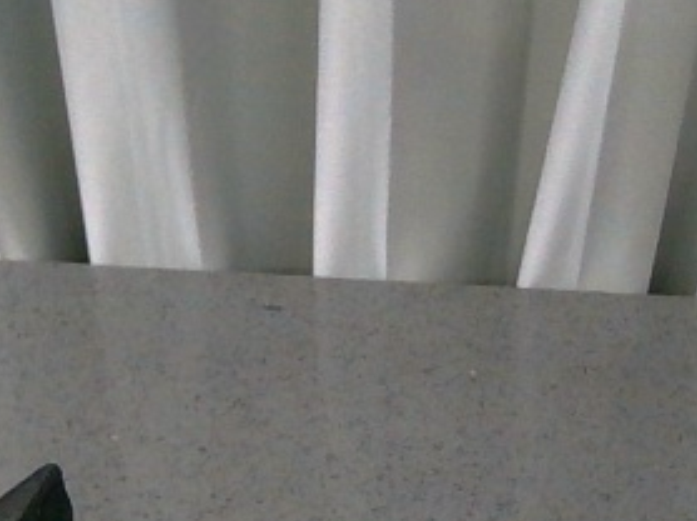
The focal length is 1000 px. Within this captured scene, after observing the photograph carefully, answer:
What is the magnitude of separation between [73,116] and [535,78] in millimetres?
280

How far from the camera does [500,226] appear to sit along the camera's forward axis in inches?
26.00

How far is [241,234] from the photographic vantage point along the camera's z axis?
0.681m

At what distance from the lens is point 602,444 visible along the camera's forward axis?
523 millimetres

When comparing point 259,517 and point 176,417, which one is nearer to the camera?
point 259,517

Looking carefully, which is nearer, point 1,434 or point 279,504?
point 279,504

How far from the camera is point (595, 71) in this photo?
55.7 cm

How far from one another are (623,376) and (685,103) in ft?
0.547

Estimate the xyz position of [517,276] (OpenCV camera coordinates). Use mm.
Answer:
(115, 11, 675)

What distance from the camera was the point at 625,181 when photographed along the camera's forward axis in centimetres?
60.2

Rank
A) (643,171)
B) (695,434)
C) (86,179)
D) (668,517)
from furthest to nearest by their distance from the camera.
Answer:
(86,179) > (643,171) > (695,434) > (668,517)

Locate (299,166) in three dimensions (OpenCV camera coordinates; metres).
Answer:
(-0.031, -0.060, 0.652)

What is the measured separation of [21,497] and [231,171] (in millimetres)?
569

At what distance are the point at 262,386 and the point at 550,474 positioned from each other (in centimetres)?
16.9

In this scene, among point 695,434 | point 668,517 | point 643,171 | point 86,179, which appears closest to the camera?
point 668,517

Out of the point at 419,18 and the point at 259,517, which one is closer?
the point at 259,517

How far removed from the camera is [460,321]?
0.627 m

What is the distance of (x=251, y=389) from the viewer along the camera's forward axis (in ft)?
1.857

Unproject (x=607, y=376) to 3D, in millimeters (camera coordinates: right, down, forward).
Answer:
(151, 68, 574)

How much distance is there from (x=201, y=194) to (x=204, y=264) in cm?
5.6

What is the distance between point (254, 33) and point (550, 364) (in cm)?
26.4

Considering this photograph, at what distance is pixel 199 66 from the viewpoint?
597 mm

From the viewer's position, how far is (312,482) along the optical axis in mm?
500
